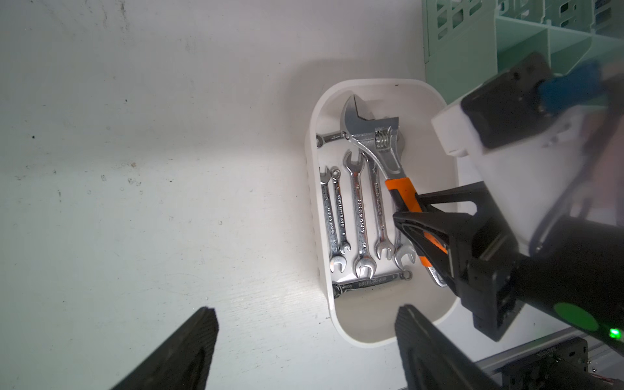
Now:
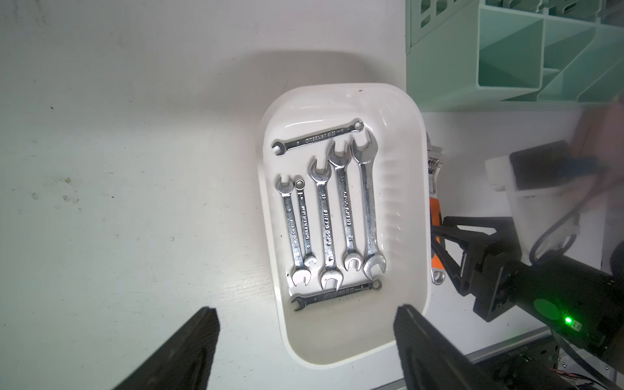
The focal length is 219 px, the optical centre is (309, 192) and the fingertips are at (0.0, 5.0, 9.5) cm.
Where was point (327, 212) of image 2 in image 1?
[361, 201]
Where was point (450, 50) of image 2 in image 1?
[469, 54]
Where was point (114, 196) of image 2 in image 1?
[172, 180]
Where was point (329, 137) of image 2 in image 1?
[362, 132]
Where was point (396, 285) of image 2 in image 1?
[424, 276]
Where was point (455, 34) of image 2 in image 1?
[473, 41]
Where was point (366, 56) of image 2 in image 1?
[390, 65]
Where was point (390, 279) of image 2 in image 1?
[419, 270]
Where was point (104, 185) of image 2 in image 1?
[163, 170]
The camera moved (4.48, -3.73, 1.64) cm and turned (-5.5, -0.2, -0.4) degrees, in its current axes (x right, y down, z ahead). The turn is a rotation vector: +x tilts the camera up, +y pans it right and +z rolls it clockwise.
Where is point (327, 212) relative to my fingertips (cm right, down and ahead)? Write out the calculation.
Match in image 1: (361, 201)
Lens distortion: small
Corrected for the turn = (361, 201) rotated by (5.5, 0.2, 0.4) degrees = (362, 180)
Shift in x = 362 - 327 = 35 px
Pixels from centre = 362 - 309 = 53 px
Depth = (focal length * move right - pixels from centre * move ahead) / shift = (219 * 4.48 - 53 * 1.64) / 35 = (981.12 - 86.92) / 35 = 894.2 / 35 = 25.5 cm
Right of the camera ~ 2.1 cm
Down from the camera ~ 2.1 cm
From the fingertips = (right, down, depth) - fingertips = (2.1, 2.1, 25.5) - (0.0, 5.0, 9.5) = (2.1, -2.9, 16.0) cm
Between the fingers? no
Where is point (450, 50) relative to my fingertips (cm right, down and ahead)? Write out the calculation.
Match in image 1: (469, 54)
Lens distortion: small
Corrected for the turn = (469, 54) rotated by (5.5, 0.2, 0.4) degrees = (482, 23)
Shift in x = 482 - 450 = 32 px
Pixels from centre = 482 - 309 = 173 px
Depth = (focal length * move right - pixels from centre * move ahead) / shift = (219 * 4.48 - 173 * 1.64) / 32 = (981.12 - 283.72) / 32 = 697.4 / 32 = 21.8 cm
Right of the camera ~ 14.2 cm
Down from the camera ~ -13.3 cm
From the fingertips = (right, down, depth) - fingertips = (14.2, -13.3, 21.8) - (0.0, 5.0, 9.5) = (14.2, -18.3, 12.3) cm
Between the fingers? no
